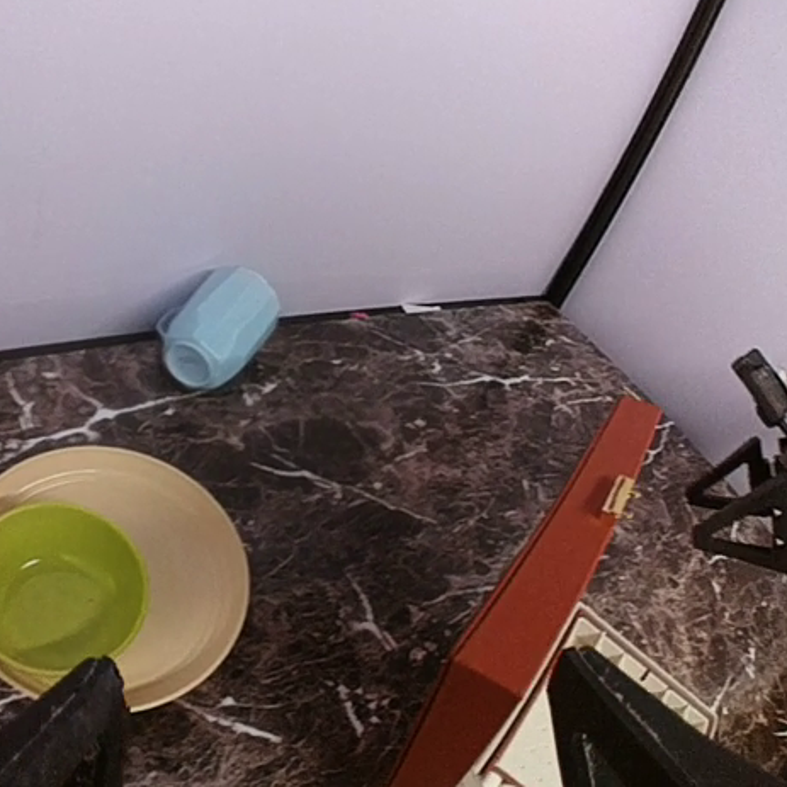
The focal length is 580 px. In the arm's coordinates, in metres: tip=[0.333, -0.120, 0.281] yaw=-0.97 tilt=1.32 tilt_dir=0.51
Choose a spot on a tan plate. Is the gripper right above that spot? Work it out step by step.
Tan plate: at (181, 531)
Going straight down, the gripper lands: below the image
Offset right in the image ≈ -0.034 m
Offset up in the image ≈ 0.207 m
Image right, in the arm's axes = (cos(yaw), sin(yaw)) = (cos(-0.97), sin(-0.97)) = (0.565, -0.825)
Image up, in the arm's axes = (-sin(yaw), cos(yaw)) = (0.825, 0.565)
Move = offset right × image right + offset up × image up = -0.034 × (0.565, -0.825) + 0.207 × (0.825, 0.565) = (0.152, 0.145) m
New position = tip + move = (0.333, -0.120) + (0.152, 0.145) = (0.485, 0.025) m
Length of the move = √(0.152² + 0.145²) = 0.210 m
Lined up (within 0.02 m)? 0.210 ≥ 0.02, so no
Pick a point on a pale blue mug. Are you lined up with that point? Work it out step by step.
Pale blue mug: at (226, 320)
Going straight down, the gripper lands: below the image
Offset right in the image ≈ -0.034 m
Offset up in the image ≈ 0.384 m
Image right, in the arm's axes = (cos(yaw), sin(yaw)) = (cos(-0.97), sin(-0.97)) = (0.565, -0.825)
Image up, in the arm's axes = (-sin(yaw), cos(yaw)) = (0.825, 0.565)
Move = offset right × image right + offset up × image up = -0.034 × (0.565, -0.825) + 0.384 × (0.825, 0.565) = (0.298, 0.245) m
New position = tip + move = (0.333, -0.120) + (0.298, 0.245) = (0.631, 0.125) m
Length of the move = √(0.298² + 0.245²) = 0.386 m
Lined up (within 0.02 m)? 0.386 ≥ 0.02, so no
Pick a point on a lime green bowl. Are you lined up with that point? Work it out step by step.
Lime green bowl: at (53, 575)
Going straight down, the gripper lands: below the image
Offset right in the image ≈ -0.110 m
Offset up in the image ≈ 0.143 m
Image right, in the arm's axes = (cos(yaw), sin(yaw)) = (cos(-0.97), sin(-0.97)) = (0.565, -0.825)
Image up, in the arm's axes = (-sin(yaw), cos(yaw)) = (0.825, 0.565)
Move = offset right × image right + offset up × image up = -0.110 × (0.565, -0.825) + 0.143 × (0.825, 0.565) = (0.056, 0.172) m
New position = tip + move = (0.333, -0.120) + (0.056, 0.172) = (0.389, 0.052) m
Length of the move = √(0.056² + 0.172²) = 0.181 m
Lined up (within 0.02 m)? 0.181 ≥ 0.02, so no
